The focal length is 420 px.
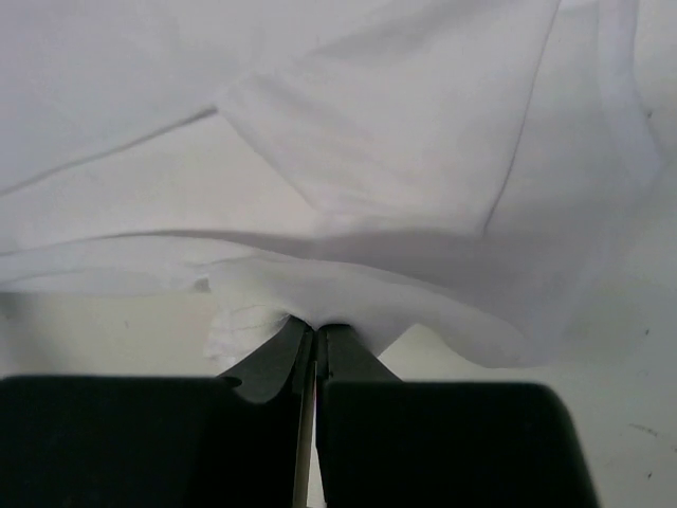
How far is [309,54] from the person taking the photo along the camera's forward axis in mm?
229

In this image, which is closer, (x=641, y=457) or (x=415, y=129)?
(x=415, y=129)

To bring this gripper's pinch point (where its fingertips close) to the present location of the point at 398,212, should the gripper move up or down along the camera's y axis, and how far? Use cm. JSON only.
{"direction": "up", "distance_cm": 4.5}

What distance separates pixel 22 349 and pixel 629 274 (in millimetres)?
611

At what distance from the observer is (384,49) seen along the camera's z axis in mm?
215

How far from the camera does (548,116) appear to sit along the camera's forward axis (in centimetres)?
20.0

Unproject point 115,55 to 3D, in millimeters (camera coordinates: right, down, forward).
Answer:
(-150, -138, 276)

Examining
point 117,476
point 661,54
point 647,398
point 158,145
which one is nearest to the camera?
point 117,476

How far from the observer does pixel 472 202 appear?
0.752 feet

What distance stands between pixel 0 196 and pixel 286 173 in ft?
1.025

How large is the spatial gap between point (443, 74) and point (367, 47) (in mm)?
43

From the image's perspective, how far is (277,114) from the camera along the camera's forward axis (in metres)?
0.248

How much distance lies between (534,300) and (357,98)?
0.153 m

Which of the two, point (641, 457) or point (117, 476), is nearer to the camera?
point (117, 476)

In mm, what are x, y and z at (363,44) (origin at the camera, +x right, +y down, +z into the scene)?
(13, -114, 218)

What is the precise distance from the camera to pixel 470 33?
19.8cm

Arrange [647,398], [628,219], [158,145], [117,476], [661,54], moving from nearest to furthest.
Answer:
[117,476] → [661,54] → [628,219] → [647,398] → [158,145]

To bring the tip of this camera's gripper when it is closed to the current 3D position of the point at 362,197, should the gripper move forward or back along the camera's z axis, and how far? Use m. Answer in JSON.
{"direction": "forward", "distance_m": 0.102}

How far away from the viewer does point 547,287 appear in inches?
9.15

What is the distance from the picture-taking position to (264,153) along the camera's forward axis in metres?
0.261

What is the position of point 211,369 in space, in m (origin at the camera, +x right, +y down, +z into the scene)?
(-0.115, 0.099, 0.373)

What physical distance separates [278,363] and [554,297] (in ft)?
0.654

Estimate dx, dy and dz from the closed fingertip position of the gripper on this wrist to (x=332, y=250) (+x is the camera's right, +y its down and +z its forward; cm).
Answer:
(0.2, -2.3, 12.5)

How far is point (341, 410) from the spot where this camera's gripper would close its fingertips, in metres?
0.117

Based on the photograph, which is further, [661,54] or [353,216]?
[353,216]

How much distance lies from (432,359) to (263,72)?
210mm

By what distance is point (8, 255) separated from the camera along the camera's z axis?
0.418m
